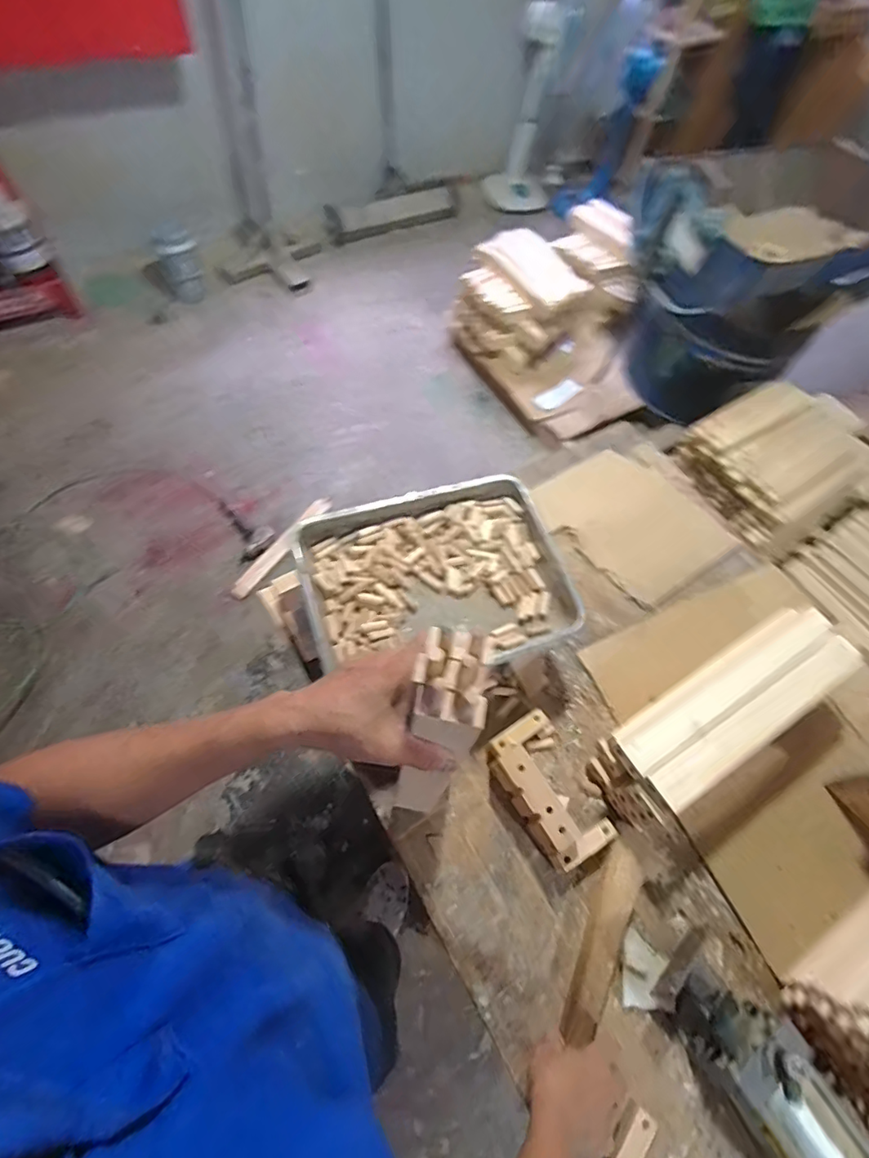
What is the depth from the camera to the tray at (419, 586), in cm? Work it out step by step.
Edges: (305, 613), (558, 557)
Physical size across the line of sight ~ 39.1 cm
Size in the image = sqrt((558 - 305)**2 + (613 - 557)**2) = 259 px
Focal length ~ 530 px
Depth = focal length * physical size / size in the image = 530 * 39.1 / 259 = 80.0 cm
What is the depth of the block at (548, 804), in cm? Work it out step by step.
Edges: (508, 727), (589, 860)
Physical size across the line of sight ~ 22.5 cm
Size in the image = sqrt((589 - 508)**2 + (860 - 727)**2) = 156 px
Depth = focal length * physical size / size in the image = 530 * 22.5 / 156 = 76.4 cm
